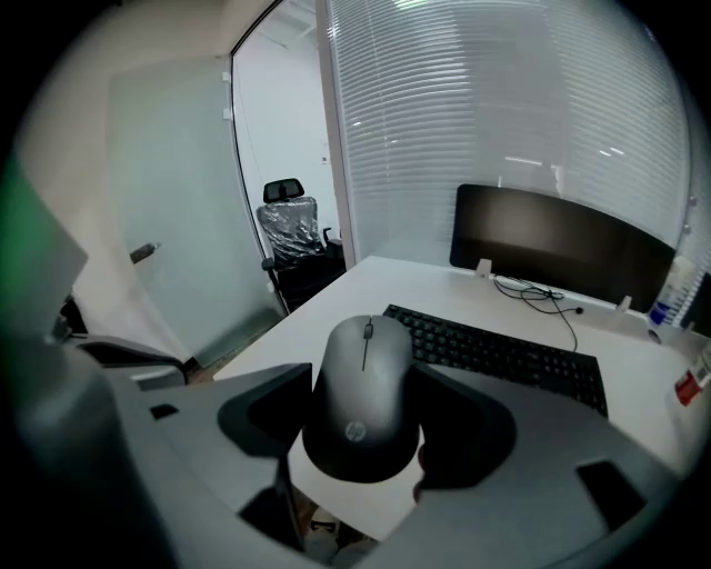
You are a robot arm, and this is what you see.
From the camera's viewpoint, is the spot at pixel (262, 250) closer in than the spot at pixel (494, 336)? No
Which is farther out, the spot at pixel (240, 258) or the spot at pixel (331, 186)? The spot at pixel (331, 186)
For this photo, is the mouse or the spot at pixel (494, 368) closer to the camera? The mouse
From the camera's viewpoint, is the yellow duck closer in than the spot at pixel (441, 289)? I can't tell, because I don't see any yellow duck.
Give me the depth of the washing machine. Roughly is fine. There isn't a washing machine in this view.
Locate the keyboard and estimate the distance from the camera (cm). (499, 350), 22 cm
